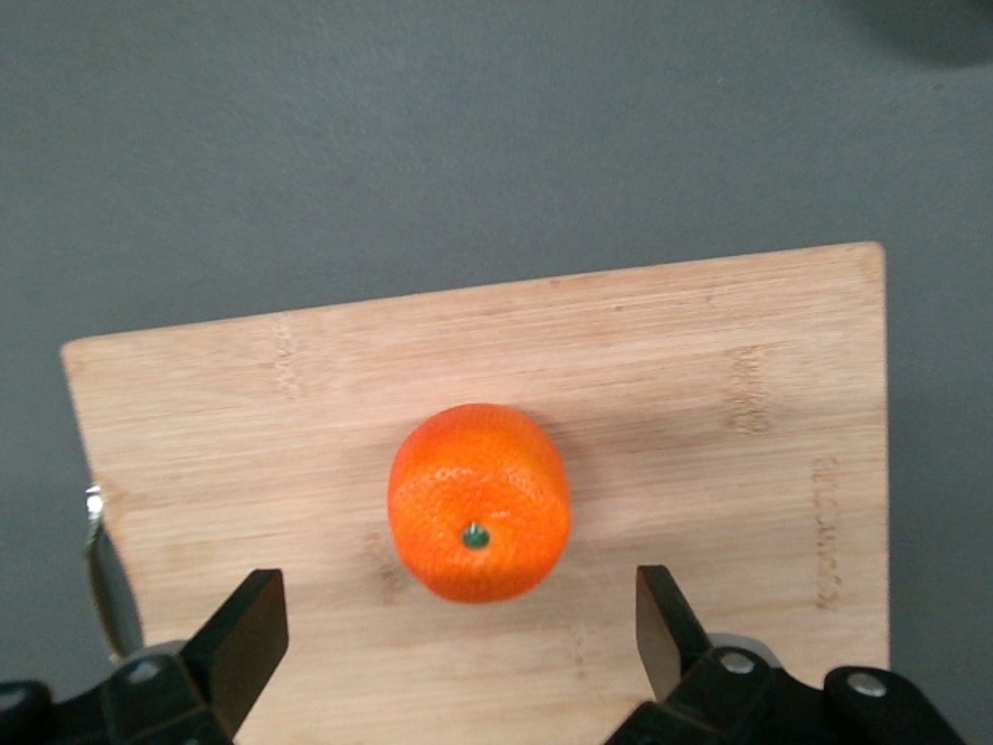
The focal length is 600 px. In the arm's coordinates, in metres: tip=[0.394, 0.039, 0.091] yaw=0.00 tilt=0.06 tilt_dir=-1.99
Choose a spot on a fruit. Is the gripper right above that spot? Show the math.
Fruit: pixel (477, 495)
Going straight down, the gripper lands at: (472, 555)
Error right in the picture ≈ 0.002 m
Error up in the picture ≈ 0.020 m
Picture right, in the arm's axes = (cos(yaw), sin(yaw)) = (cos(0.00), sin(0.00)) = (1.000, 0.000)
Picture up, in the arm's axes = (-sin(yaw), cos(yaw)) = (0.000, 1.000)
Move = error right × picture right + error up × picture up = 0.002 × (1.000, 0.000) + 0.020 × (0.000, 1.000) = (0.002, 0.020) m
New position = tip + move = (0.394, 0.039) + (0.002, 0.020) = (0.396, 0.059) m
Length of the move = √(0.002² + 0.020²) = 0.02010 m
Lined up (within 0.02 m)? 0.02010 ≥ 0.02, so no
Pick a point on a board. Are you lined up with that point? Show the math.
Board: pixel (708, 395)
Going straight down, the gripper lands at: (472, 555)
Error right in the picture ≈ 0.092 m
Error up in the picture ≈ 0.042 m
Picture right, in the arm's axes = (cos(yaw), sin(yaw)) = (cos(0.00), sin(0.00)) = (1.000, 0.000)
Picture up, in the arm's axes = (-sin(yaw), cos(yaw)) = (0.000, 1.000)
Move = error right × picture right + error up × picture up = 0.092 × (1.000, 0.000) + 0.042 × (0.000, 1.000) = (0.092, 0.042) m
New position = tip + move = (0.394, 0.039) + (0.092, 0.042) = (0.486, 0.081) m
Length of the move = √(0.092² + 0.042²) = 0.101 m
Lined up (within 0.02 m)? 0.101 ≥ 0.02, so no
